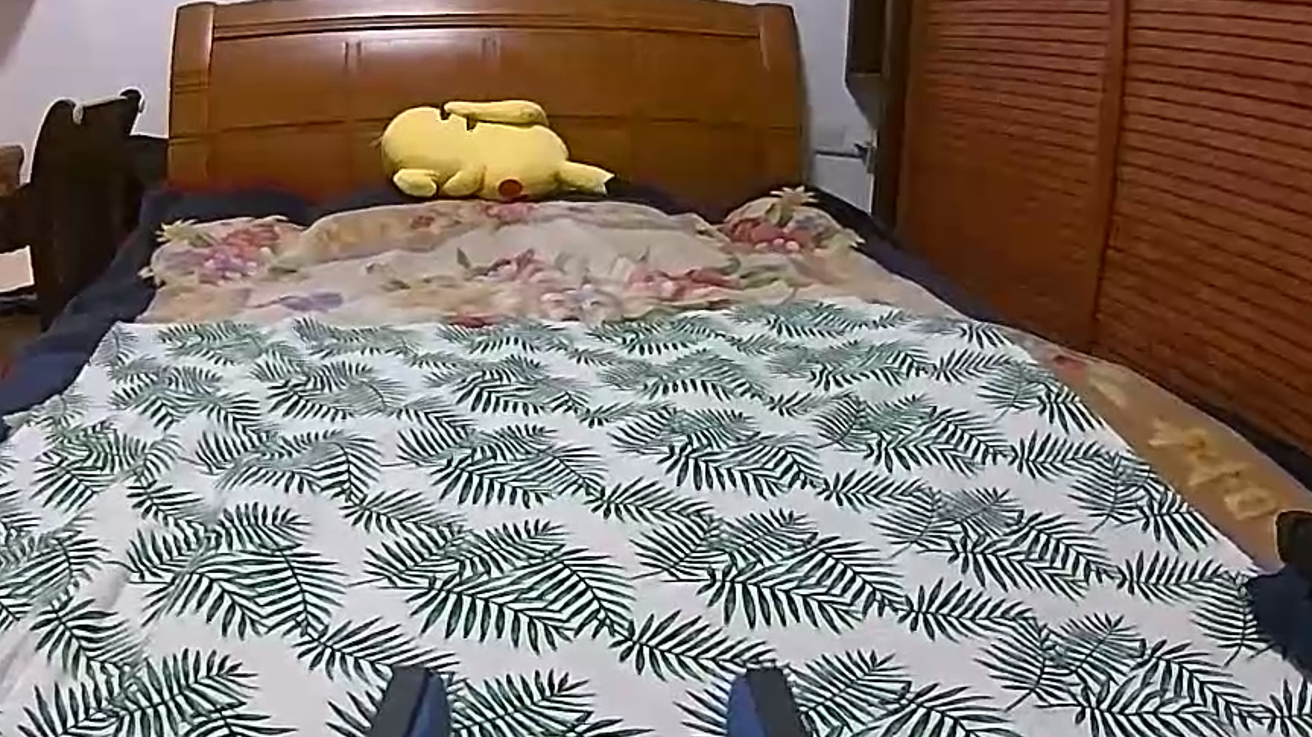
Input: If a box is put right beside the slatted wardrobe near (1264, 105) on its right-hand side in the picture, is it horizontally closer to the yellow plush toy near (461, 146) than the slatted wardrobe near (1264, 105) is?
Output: no
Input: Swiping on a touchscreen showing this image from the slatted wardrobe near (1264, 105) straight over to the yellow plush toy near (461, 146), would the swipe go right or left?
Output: left
